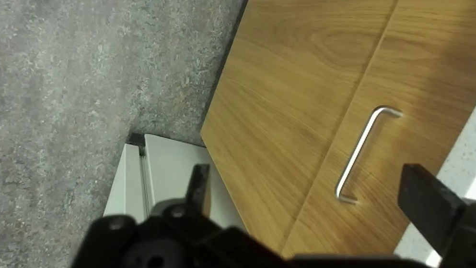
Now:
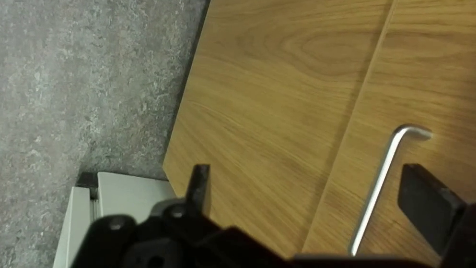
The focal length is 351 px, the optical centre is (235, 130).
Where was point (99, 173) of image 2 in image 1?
[146, 135]
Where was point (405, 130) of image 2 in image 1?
[382, 109]
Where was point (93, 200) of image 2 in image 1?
[141, 156]
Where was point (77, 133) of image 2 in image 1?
[129, 99]
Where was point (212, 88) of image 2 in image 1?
[248, 68]
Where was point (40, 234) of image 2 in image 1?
[94, 181]
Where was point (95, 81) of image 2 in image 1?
[147, 55]
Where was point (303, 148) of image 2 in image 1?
[316, 121]
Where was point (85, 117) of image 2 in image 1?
[137, 86]
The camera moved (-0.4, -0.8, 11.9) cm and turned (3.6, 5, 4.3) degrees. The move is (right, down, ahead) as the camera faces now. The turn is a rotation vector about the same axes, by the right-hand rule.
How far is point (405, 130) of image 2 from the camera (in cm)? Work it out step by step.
Same point in image 1: (382, 109)
Lens distortion: small
With the camera's turn undone = (382, 109) rotated by (-3.6, -5, -4.3) degrees = (346, 122)
Disparity in x = 346 - 405 = -59 px
Pixels from centre = 346 - 235 = 111 px
Depth = (focal length * move right - pixels from centre * move ahead) / disparity = (351 * (-0.4) - 111 * 11.9) / (-59) = (-140.4 - 1320.9) / (-59) = -1461.3 / (-59) = 24.8 cm
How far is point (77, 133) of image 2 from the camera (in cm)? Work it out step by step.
Same point in image 1: (129, 99)
Lens distortion: small
With the camera's turn undone = (129, 99) rotated by (-3.6, -5, -4.3) degrees = (94, 130)
Disparity in x = 94 - 77 = 17 px
Pixels from centre = 94 - 235 = -141 px
Depth = (focal length * move right - pixels from centre * move ahead) / disparity = (351 * (-0.4) - (-141) * 11.9) / 17 = (-140.4 - (-1677.9)) / 17 = 1537.5 / 17 = 90.4 cm
